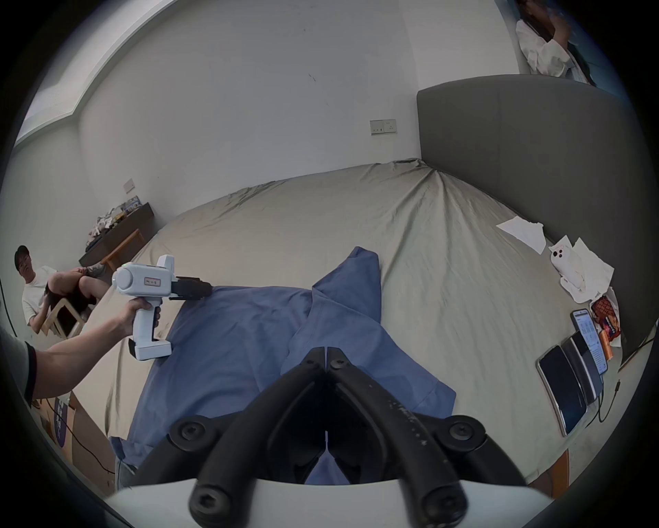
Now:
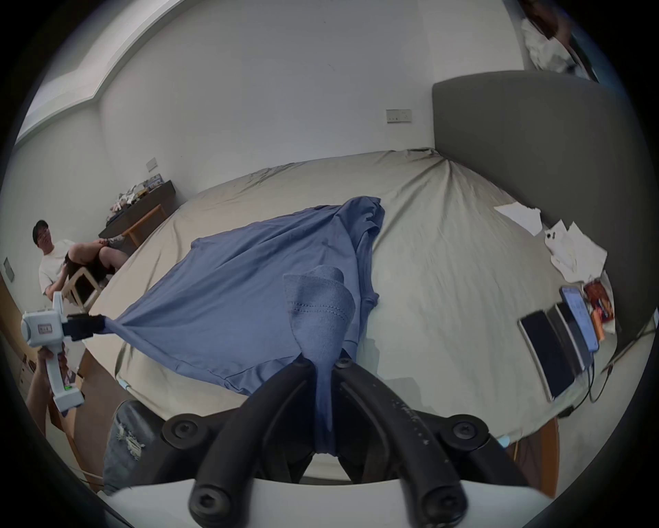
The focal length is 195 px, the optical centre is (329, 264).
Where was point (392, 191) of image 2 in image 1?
[386, 213]
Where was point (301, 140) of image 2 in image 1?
[281, 156]
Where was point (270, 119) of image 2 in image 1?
[248, 135]
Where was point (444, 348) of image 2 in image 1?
[468, 409]
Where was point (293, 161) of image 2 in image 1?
[274, 179]
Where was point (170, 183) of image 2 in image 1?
[148, 205]
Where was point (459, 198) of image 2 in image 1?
[459, 217]
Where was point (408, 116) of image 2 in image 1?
[392, 126]
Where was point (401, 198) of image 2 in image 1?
[398, 222]
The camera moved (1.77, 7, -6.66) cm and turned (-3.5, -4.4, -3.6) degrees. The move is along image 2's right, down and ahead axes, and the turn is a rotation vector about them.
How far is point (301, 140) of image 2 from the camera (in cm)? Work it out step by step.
In image 1: (281, 156)
Lens distortion: too large to triangulate
Depth by eye ≈ 118.1 cm
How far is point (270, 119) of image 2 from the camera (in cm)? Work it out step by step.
In image 1: (248, 135)
Lens distortion: too large to triangulate
Depth by eye ≈ 107.5 cm
